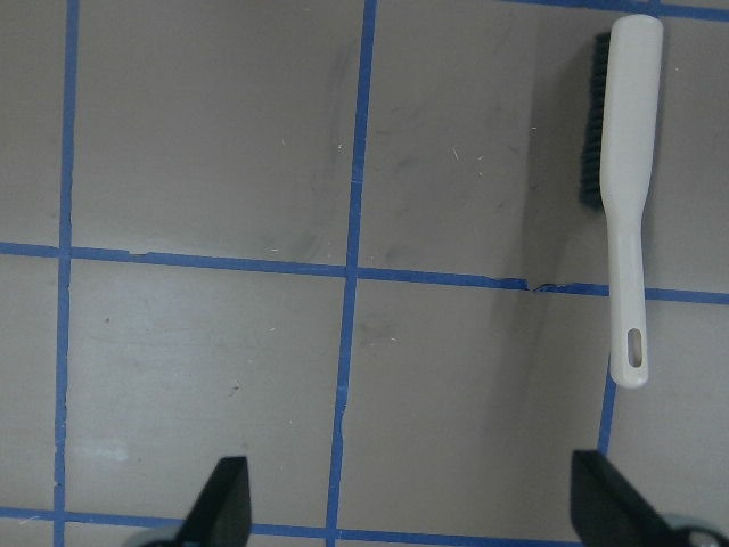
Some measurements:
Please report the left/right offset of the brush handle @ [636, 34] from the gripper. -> right by 18.5 cm
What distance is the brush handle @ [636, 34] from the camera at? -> 38.9 cm
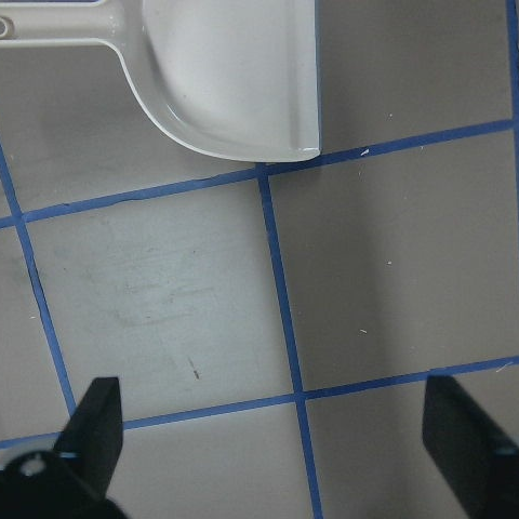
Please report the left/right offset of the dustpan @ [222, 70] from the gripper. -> left by 3.2 cm
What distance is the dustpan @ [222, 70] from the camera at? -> 44.9 cm
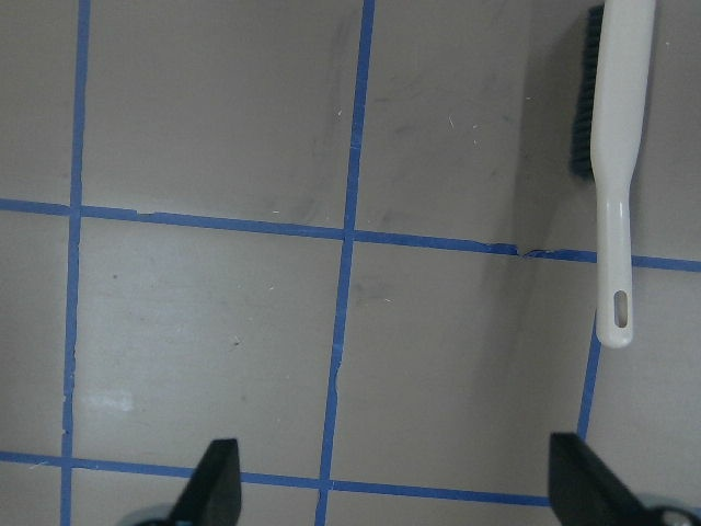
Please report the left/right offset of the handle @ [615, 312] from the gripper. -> right by 18.0 cm
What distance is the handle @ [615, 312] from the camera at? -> 37.5 cm
